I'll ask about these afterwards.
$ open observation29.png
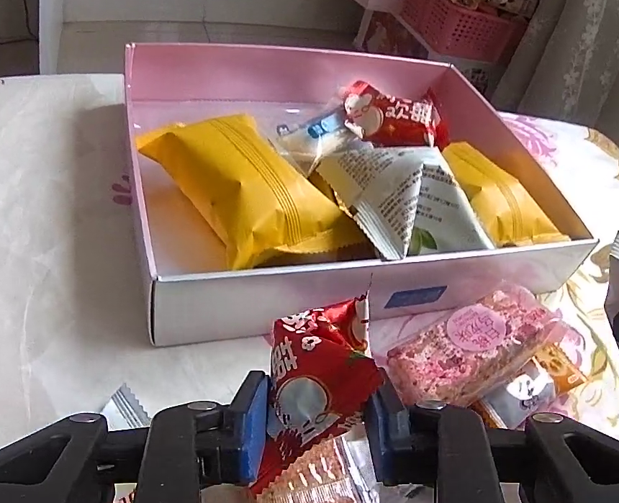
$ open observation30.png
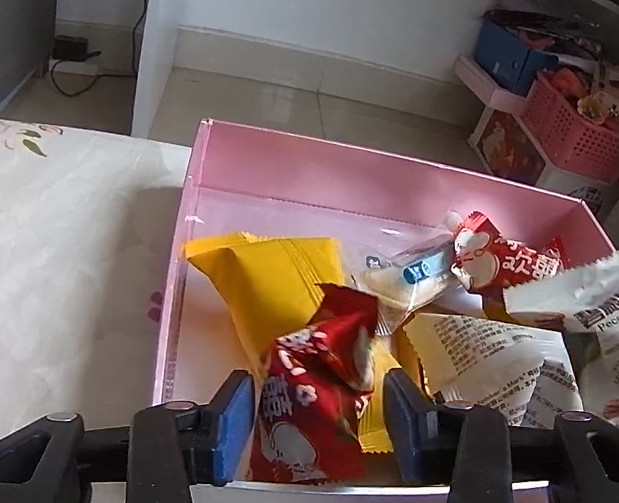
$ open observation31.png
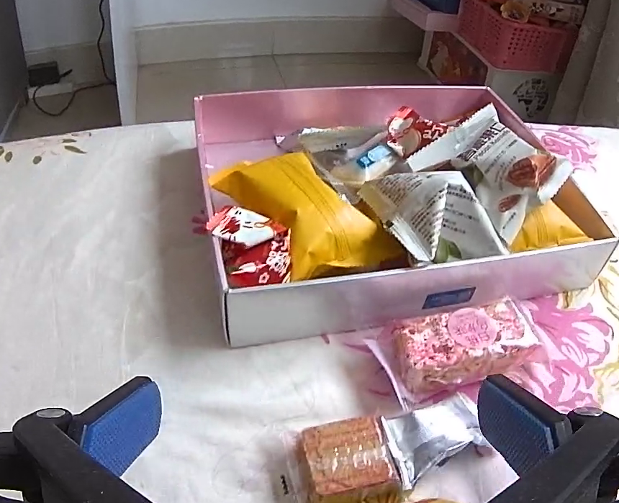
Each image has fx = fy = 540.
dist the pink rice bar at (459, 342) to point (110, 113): 96.3 centimeters
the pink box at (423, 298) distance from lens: 29.4 centimeters
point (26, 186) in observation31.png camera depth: 36.6 centimeters
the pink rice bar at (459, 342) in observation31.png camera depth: 27.0 centimeters
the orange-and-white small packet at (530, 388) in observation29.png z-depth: 23.9 centimeters
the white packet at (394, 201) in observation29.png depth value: 24.7 centimeters
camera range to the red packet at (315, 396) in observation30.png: 13.5 centimeters
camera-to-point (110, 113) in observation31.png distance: 103.0 centimeters
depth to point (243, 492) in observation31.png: 23.3 centimeters
